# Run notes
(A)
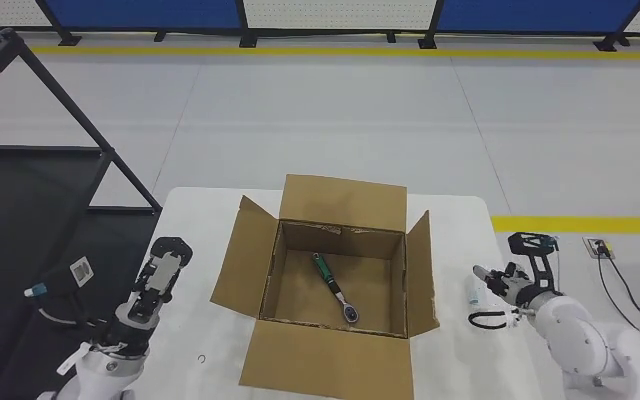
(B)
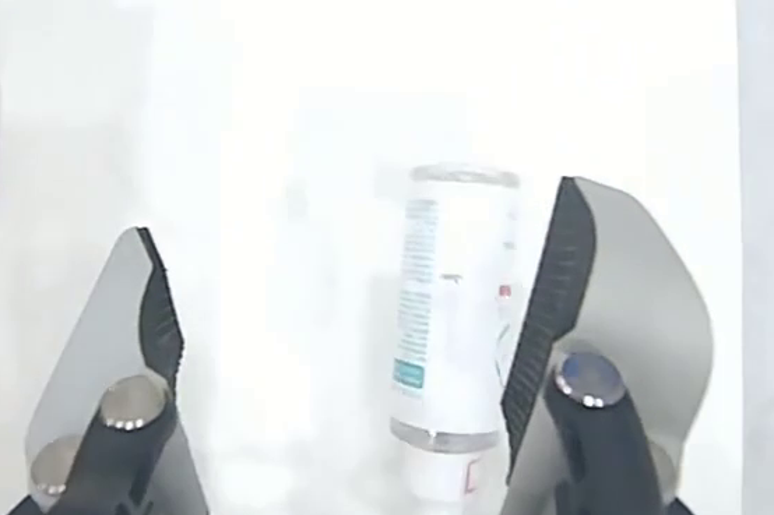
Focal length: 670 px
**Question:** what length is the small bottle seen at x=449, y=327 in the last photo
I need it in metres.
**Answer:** 0.12 meters

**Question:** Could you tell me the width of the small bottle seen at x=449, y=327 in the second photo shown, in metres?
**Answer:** 0.04 meters

